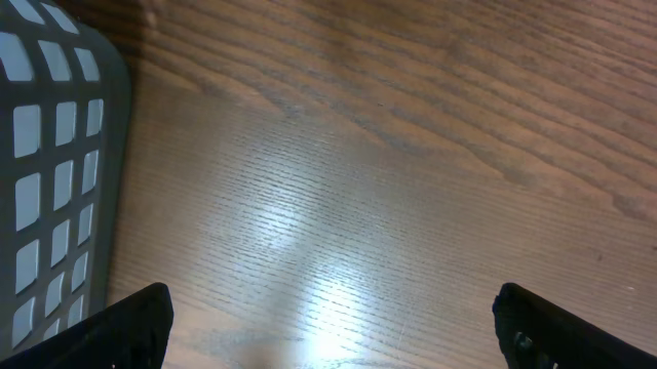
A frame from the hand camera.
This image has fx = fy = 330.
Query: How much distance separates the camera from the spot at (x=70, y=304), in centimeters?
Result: Approx. 22.0cm
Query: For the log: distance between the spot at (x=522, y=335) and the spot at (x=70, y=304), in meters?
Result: Approx. 0.265m
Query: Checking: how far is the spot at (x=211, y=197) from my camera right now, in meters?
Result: Approx. 0.257m
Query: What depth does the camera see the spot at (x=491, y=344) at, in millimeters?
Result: Approx. 281mm
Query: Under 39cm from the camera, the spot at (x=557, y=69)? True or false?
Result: True
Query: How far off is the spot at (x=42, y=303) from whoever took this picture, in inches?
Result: Approx. 7.4in
